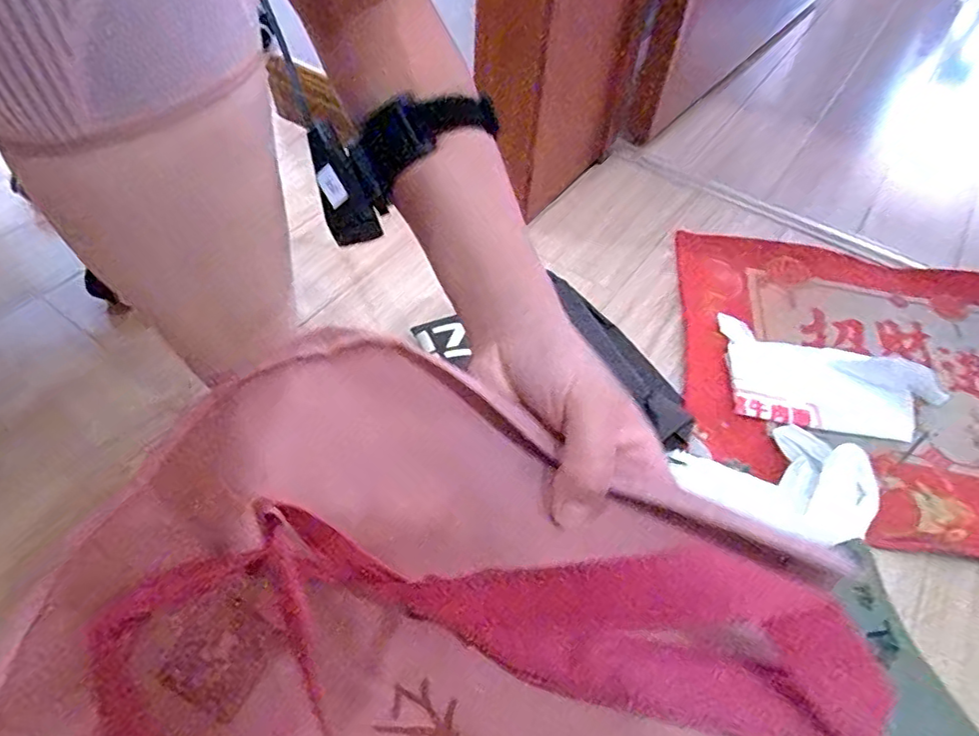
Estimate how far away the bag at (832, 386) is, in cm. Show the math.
Opposite edges: (726, 345), (948, 399)
True size: about 24.1 cm
Size in pixels = sqrt((948 - 726)^2 + (399 - 345)^2) = 228 px
Focal length: about 580 px
Depth = focal length * true size / size in pixels = 580 * 24.1 / 228 = 61.3 cm
